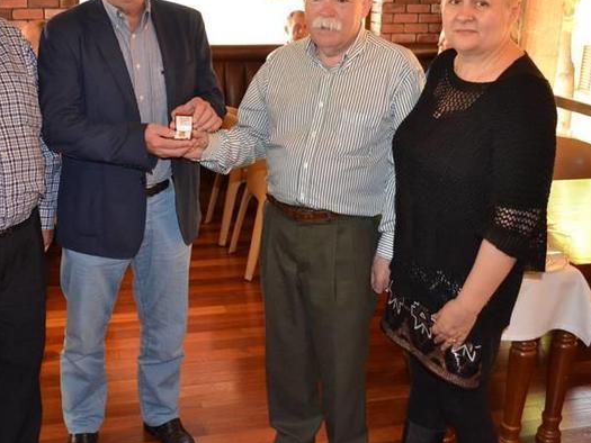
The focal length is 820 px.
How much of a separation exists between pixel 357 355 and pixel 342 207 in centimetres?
47

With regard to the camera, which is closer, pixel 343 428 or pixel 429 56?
pixel 343 428

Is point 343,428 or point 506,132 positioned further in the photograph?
point 343,428

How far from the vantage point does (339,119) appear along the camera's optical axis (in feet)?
7.31

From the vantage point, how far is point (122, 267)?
2.48 meters

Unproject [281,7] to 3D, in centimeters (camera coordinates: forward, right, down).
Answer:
(670, -11, -176)

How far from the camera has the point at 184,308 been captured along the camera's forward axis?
2.70 meters

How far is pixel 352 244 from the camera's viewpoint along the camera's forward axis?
231cm

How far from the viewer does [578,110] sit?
4.94 meters

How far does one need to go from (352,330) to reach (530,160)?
791 mm

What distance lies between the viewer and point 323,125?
7.36 feet

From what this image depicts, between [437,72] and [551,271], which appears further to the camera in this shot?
[551,271]

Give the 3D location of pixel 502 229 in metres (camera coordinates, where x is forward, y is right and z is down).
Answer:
(1.89, 0.46, 0.02)

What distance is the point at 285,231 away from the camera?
2363 millimetres

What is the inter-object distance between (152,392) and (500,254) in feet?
4.58

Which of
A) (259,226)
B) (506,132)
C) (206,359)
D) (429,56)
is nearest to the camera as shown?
(506,132)

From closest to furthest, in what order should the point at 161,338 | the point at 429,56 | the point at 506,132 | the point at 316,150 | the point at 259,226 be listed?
the point at 506,132 < the point at 316,150 < the point at 161,338 < the point at 259,226 < the point at 429,56

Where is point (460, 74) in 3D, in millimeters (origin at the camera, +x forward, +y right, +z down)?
(1996, 394, -352)

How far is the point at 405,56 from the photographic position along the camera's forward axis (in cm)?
226

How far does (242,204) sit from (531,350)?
2464mm

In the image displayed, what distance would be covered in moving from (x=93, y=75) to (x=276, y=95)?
528mm

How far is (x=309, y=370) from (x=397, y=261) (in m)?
0.56

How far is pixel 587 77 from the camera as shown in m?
6.34
